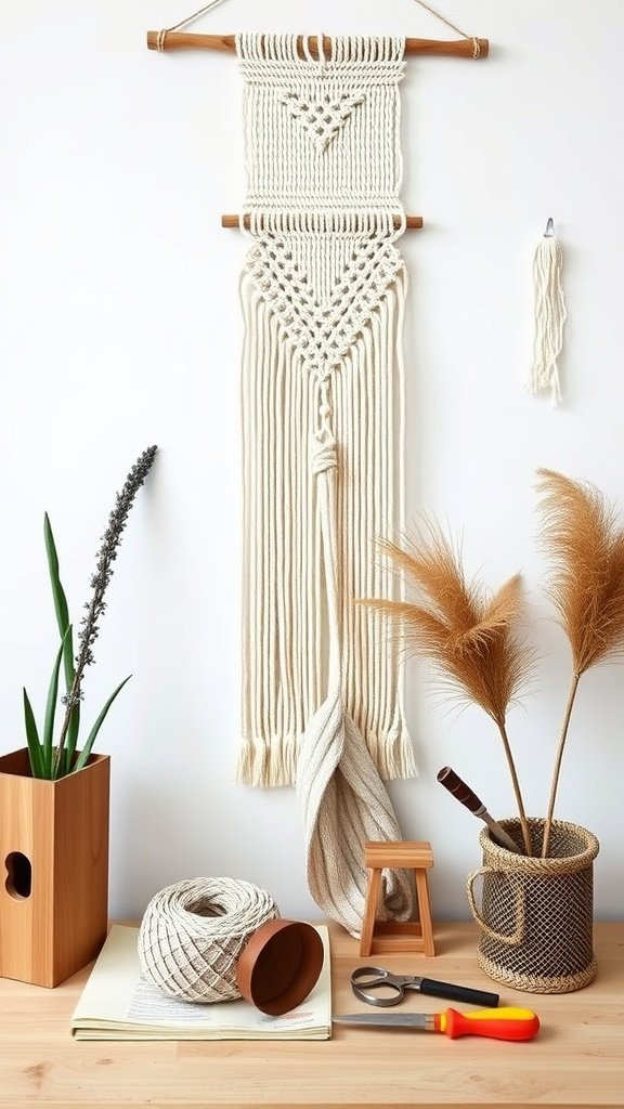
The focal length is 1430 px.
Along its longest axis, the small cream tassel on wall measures 0.2 m.
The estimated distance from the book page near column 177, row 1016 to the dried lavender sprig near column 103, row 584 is 0.4 m.
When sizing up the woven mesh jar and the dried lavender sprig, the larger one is the dried lavender sprig.
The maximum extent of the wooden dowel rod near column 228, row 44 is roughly 0.4 m.
